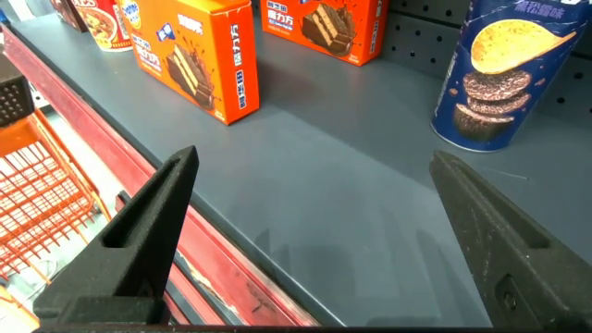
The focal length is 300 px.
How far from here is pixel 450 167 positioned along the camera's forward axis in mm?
109

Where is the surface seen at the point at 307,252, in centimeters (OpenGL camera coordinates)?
(0.9, -5.9, -20.9)

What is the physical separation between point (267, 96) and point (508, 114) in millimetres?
228

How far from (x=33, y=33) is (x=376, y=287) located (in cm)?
58.6

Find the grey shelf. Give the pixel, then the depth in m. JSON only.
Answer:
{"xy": [306, 176], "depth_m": 0.258}

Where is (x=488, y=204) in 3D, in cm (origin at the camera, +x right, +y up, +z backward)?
(5.9, -1.2, -9.3)

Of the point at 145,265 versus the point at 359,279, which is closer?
the point at 145,265

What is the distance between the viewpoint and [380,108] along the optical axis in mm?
326

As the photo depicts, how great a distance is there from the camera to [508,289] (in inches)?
3.19

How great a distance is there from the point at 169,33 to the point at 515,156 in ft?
1.111

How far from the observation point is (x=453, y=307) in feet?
0.605

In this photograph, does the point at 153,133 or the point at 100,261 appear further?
the point at 153,133

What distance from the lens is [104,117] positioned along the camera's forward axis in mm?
330

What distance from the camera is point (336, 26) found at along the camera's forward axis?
1.291 feet

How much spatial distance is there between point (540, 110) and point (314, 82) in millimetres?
242

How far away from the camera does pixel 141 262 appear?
3.04 inches

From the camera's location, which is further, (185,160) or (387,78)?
(387,78)

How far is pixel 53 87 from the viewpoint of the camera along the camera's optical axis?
38.5cm
